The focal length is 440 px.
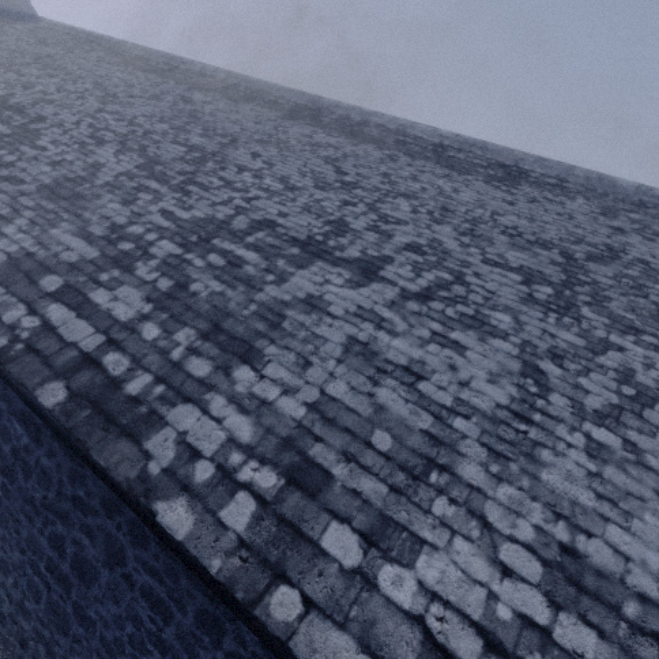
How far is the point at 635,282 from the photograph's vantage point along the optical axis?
20.4 ft

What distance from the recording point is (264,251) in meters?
6.51

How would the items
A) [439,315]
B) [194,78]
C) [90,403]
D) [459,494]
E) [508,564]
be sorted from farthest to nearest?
[194,78] > [439,315] > [90,403] > [459,494] > [508,564]

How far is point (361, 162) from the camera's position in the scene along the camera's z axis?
879 centimetres

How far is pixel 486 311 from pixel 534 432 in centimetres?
174

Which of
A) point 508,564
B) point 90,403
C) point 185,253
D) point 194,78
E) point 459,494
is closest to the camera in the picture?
point 508,564

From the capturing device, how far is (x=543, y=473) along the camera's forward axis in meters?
4.25

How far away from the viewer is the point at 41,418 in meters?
4.66

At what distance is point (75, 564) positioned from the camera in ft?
15.1

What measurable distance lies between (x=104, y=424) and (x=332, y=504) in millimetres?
2427

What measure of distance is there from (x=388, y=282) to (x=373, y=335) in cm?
107

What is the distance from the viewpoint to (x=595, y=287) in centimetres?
610

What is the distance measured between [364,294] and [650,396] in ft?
11.2

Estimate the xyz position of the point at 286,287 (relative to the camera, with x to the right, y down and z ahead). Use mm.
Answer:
(-585, -591, 5924)

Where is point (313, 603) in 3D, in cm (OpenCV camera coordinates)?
(-12, 207, 354)

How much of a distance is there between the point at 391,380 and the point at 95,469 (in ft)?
10.1

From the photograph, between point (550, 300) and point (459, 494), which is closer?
point (459, 494)

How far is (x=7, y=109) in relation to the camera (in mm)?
9999

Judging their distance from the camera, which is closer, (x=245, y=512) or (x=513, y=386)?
(x=245, y=512)

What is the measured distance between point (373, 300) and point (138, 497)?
11.3 ft

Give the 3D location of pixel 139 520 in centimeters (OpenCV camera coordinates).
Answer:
(-178, 177, 427)

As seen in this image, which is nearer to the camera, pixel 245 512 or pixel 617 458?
pixel 245 512

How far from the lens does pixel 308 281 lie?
604 cm
